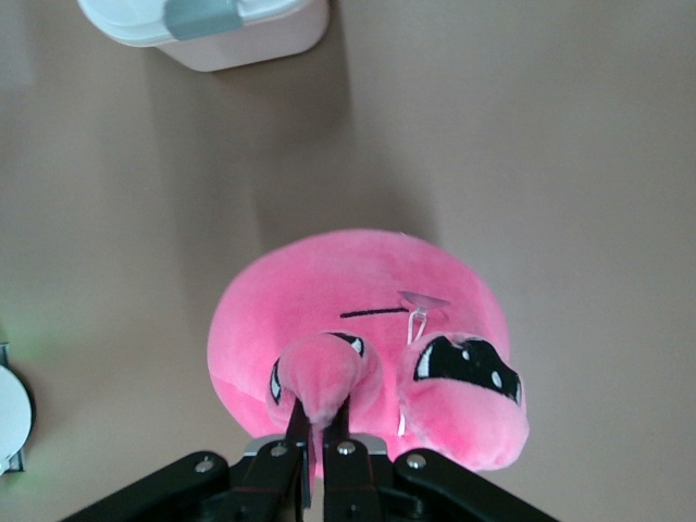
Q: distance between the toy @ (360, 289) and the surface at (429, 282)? approx. 0.042 metres
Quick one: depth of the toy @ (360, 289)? approx. 0.223 metres
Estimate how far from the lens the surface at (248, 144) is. approx. 0.523 metres
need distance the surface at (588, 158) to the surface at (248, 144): approx. 0.398 metres
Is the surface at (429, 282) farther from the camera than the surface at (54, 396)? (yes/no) no
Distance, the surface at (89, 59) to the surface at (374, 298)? approx. 0.565 metres
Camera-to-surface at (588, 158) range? approx. 0.465 metres
